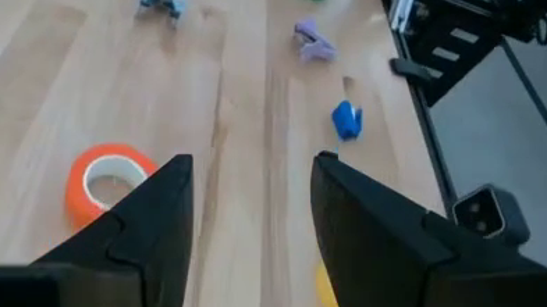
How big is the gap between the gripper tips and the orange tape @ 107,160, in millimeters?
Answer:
About 216 millimeters.
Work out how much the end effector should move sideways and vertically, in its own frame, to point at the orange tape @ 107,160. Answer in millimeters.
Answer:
Left: 80 millimeters, down: 95 millimeters.
